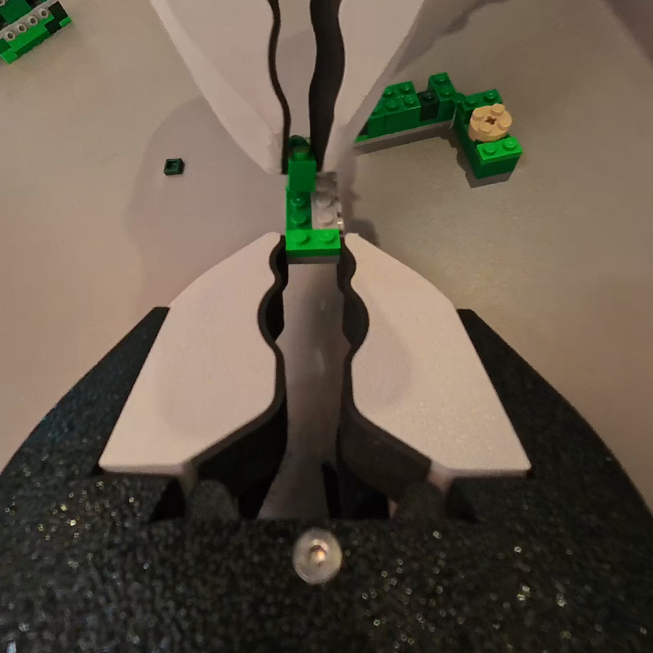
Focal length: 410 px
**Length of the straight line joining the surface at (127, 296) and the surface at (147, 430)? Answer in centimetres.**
11.9 centimetres

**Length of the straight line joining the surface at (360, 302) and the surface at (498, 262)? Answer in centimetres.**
8.8 centimetres

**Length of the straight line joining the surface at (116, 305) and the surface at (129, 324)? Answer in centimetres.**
1.2 centimetres

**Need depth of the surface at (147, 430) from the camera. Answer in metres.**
0.070 metres

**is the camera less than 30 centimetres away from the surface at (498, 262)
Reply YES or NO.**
YES

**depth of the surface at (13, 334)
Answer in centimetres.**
17.1 centimetres

